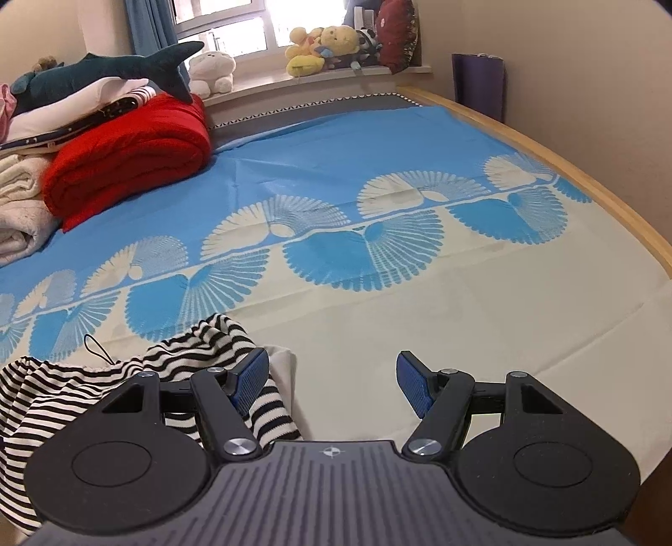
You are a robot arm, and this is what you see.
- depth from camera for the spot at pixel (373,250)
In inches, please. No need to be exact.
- 18 in
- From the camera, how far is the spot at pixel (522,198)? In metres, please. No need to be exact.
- 0.49 m
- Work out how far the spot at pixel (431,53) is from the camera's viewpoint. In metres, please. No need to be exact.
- 1.02 m
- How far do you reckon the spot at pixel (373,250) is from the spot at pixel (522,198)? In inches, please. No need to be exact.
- 12 in
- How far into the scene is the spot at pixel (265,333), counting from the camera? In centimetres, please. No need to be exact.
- 36 cm
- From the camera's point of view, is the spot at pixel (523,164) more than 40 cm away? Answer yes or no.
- Yes
